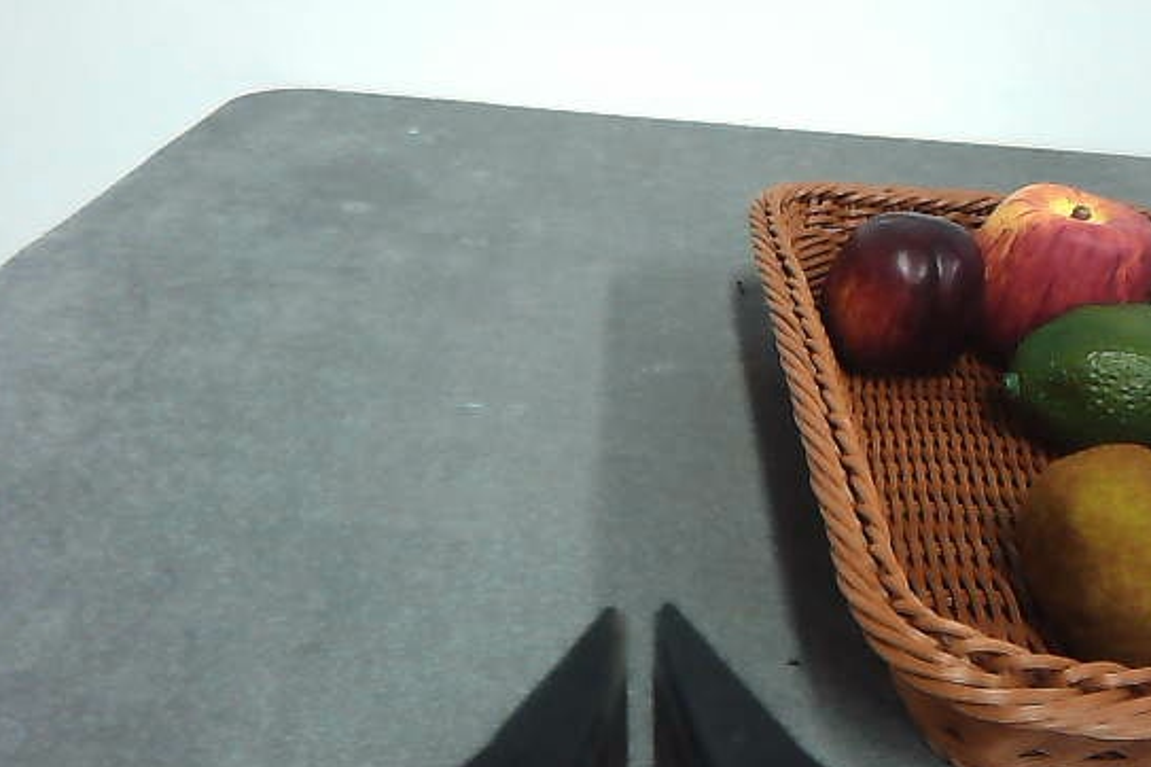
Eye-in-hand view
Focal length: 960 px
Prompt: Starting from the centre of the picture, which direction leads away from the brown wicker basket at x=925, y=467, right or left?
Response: Left

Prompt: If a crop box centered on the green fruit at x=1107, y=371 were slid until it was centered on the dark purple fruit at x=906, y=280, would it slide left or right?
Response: Left

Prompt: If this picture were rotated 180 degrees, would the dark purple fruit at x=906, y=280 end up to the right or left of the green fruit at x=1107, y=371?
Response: Right

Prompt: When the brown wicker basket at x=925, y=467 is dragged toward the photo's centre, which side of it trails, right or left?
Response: Right

